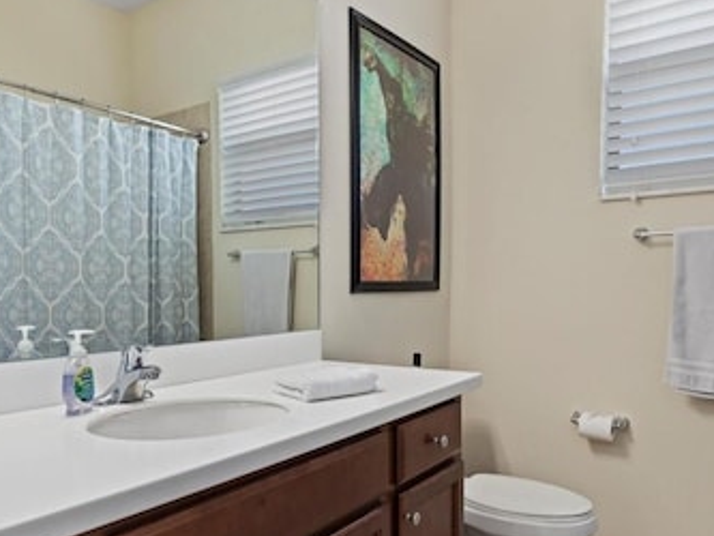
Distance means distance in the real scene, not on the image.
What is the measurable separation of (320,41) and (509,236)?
3.65 ft

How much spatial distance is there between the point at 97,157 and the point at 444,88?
168cm

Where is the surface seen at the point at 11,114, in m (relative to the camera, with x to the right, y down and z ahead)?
(-0.69, -0.31, 1.13)

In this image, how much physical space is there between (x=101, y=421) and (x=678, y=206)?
197 cm

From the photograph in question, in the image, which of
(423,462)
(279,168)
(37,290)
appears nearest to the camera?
(37,290)

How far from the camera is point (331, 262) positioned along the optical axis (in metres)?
1.95

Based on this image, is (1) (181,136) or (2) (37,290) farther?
(1) (181,136)

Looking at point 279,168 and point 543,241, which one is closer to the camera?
point 279,168

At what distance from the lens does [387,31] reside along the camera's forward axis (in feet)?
7.14

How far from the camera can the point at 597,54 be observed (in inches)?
89.6

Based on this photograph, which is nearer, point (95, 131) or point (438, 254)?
point (95, 131)

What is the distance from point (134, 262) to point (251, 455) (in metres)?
0.69

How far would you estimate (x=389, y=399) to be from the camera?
4.14 feet

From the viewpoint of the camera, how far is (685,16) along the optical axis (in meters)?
2.14

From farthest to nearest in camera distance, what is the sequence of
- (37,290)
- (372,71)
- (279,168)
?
(372,71) → (279,168) → (37,290)

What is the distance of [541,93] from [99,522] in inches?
87.6

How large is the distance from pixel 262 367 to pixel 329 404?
496 mm

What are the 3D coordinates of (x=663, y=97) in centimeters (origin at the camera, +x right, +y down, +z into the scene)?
(107, -60, 217)

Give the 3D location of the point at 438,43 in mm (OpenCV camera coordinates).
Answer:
(331, -942, 2518)

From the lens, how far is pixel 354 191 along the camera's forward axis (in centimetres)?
203

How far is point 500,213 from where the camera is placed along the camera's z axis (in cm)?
249

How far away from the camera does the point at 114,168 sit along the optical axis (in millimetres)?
1337

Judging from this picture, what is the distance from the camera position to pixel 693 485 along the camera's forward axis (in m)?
2.13
